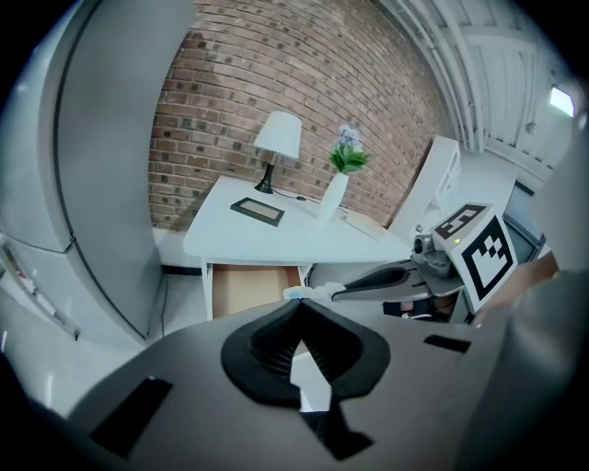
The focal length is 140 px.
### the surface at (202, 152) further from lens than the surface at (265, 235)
yep

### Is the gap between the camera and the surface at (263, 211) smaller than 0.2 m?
nope

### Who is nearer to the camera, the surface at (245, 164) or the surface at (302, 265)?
surface at (302, 265)

